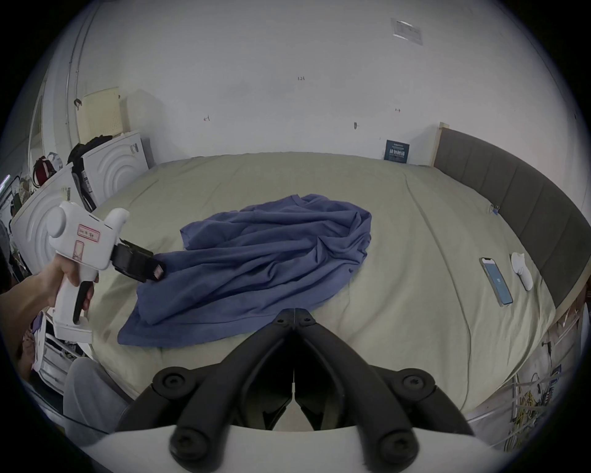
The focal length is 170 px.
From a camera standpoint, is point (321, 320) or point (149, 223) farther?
point (149, 223)

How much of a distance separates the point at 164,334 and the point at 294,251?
0.244 m

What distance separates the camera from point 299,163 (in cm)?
72.7

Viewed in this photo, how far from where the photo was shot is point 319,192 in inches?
19.32

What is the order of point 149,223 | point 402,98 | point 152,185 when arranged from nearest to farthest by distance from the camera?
point 149,223
point 152,185
point 402,98

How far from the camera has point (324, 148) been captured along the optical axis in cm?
101.4

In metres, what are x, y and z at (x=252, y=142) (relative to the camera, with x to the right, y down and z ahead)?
(-0.285, -0.617, 1.021)

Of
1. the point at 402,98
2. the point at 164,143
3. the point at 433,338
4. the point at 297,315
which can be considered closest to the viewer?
the point at 297,315

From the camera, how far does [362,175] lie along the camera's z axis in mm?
614

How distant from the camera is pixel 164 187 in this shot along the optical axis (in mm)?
576

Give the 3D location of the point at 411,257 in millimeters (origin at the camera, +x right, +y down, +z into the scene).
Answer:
(225, 40, 292)

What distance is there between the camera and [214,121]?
92.6cm

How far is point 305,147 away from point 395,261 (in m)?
0.965

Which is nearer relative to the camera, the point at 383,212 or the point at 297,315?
the point at 297,315

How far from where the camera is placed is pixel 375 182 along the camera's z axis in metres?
0.564

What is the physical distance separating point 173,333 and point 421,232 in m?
0.519

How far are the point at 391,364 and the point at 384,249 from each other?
0.211 m

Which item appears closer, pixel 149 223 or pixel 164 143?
pixel 149 223

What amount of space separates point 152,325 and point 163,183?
0.703 m

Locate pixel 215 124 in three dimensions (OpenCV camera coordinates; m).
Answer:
(-0.545, -0.755, 0.944)

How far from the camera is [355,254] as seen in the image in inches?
11.14

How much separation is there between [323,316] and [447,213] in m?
0.518

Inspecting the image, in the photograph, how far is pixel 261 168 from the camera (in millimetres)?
674
